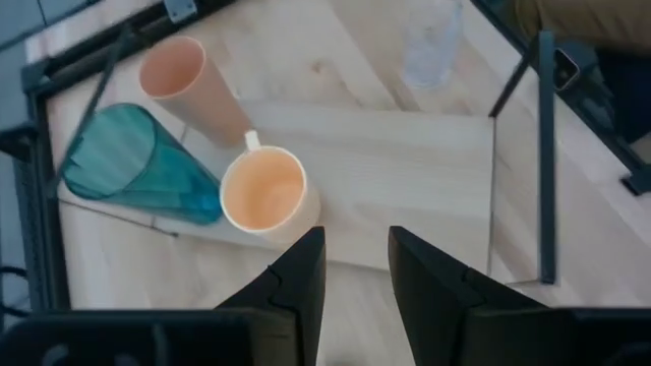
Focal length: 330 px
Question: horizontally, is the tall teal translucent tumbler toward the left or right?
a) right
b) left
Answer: b

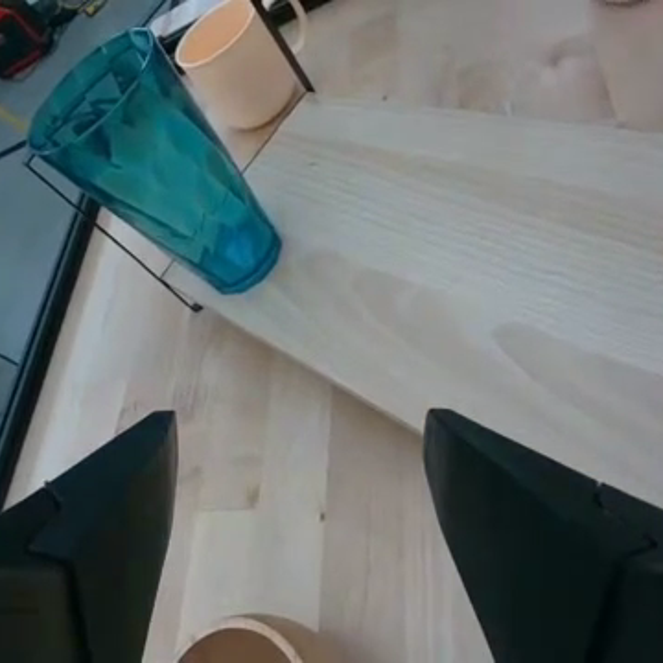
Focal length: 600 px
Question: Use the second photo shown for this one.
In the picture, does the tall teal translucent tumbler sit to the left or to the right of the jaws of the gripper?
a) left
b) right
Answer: a

